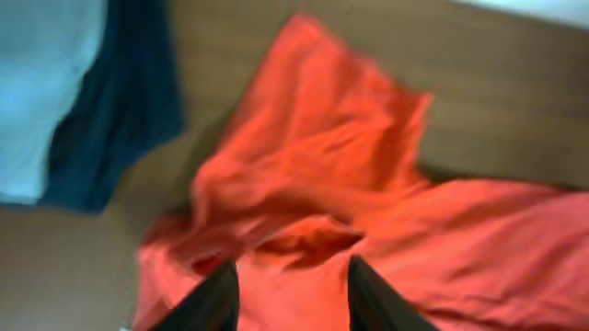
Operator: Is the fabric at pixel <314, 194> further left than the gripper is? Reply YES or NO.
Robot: NO.
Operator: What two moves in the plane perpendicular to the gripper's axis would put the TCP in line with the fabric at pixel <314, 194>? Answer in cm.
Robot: It's 1.9 cm right and 8.6 cm down in the gripper's frame.
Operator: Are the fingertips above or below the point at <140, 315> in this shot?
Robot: In the shot, the fingertips are above the point at <140, 315>.
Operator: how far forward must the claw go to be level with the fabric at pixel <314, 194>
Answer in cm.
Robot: Estimated 18.8 cm.
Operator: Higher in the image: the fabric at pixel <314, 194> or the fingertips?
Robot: In the image, the fabric at pixel <314, 194> appears higher than the fingertips.
